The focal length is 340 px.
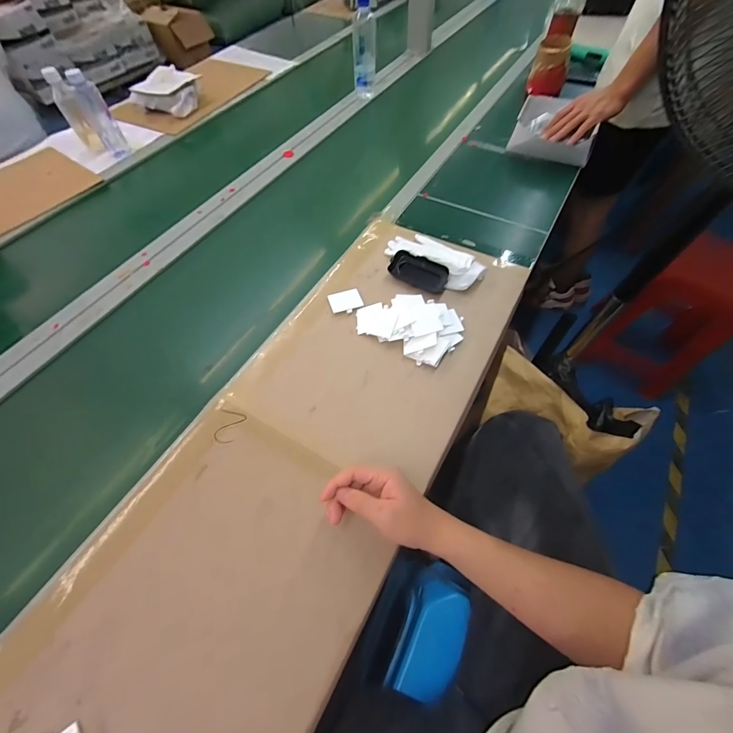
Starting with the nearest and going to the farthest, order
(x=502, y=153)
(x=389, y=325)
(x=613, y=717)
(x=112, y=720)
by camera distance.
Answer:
(x=613, y=717)
(x=112, y=720)
(x=389, y=325)
(x=502, y=153)

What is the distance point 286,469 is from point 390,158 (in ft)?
4.363

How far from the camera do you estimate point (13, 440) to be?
584 mm

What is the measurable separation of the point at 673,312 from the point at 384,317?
1373 mm

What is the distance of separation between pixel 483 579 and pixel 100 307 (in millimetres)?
748

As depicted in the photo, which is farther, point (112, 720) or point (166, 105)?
point (166, 105)

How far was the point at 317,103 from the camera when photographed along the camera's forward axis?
1266 mm

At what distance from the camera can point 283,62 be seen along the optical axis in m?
1.246

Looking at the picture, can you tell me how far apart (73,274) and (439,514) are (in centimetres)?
113.8

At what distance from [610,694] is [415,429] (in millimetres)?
311

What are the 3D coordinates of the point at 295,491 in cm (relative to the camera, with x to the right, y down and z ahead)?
(-9.4, 16.5, 44.2)

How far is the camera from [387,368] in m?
0.534

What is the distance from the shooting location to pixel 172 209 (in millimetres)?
1033

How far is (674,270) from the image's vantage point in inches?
49.18

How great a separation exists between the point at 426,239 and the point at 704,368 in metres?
1.291

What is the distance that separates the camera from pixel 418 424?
0.499 m

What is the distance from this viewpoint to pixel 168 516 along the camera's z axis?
0.423 meters

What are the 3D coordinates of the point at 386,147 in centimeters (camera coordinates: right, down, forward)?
(7.3, -81.8, 125.5)

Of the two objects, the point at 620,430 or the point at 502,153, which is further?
the point at 502,153

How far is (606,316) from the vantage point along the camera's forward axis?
2.277ft

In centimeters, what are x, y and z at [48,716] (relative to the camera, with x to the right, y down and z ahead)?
(-31.7, 34.9, 33.5)

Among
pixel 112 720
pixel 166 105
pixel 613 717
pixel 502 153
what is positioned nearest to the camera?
pixel 613 717

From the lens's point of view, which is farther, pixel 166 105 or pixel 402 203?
pixel 166 105
